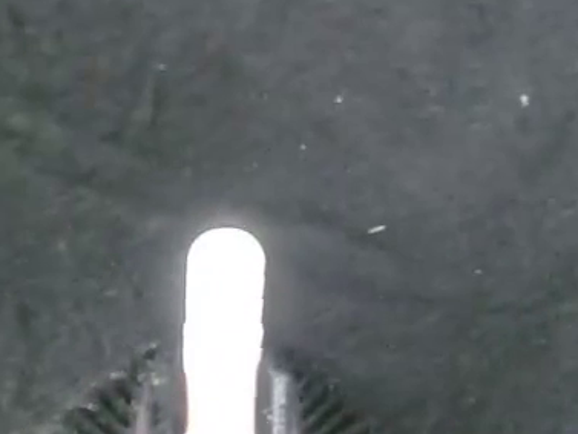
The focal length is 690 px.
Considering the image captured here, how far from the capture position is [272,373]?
4.86 inches

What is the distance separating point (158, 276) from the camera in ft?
0.405

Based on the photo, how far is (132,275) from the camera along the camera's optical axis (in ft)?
0.405

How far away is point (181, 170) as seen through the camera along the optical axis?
117mm

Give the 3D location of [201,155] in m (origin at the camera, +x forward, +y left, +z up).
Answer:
(0.116, 0.015, 0.010)

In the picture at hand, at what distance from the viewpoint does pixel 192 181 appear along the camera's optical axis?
0.117 metres

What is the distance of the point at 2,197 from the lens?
0.390 feet

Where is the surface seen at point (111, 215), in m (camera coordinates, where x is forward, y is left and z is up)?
(0.120, 0.031, 0.000)

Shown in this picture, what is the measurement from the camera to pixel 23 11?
10.9 cm

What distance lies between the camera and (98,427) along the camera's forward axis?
0.103m

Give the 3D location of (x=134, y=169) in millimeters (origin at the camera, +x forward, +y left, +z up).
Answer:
(117, 26, 8)

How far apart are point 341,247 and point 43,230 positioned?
0.171 ft

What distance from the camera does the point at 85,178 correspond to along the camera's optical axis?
0.118 metres
